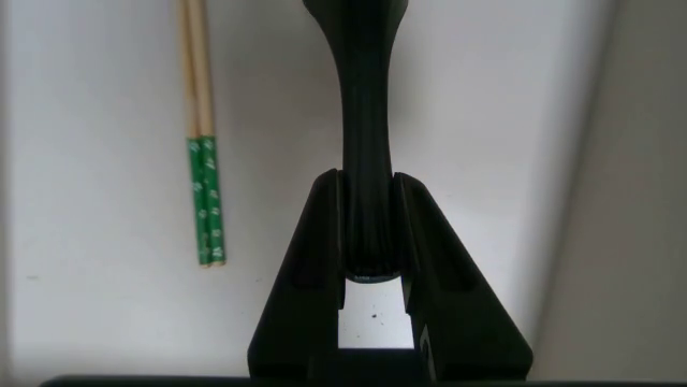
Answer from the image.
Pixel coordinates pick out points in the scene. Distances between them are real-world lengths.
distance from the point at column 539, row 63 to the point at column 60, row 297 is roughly 0.32 metres
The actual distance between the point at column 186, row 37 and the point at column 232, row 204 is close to 0.10 metres.
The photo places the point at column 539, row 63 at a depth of 0.21 metres.
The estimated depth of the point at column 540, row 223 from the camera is 0.22 metres.
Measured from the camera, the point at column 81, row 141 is 0.20 metres away.
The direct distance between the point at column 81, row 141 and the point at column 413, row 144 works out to 0.19 metres.
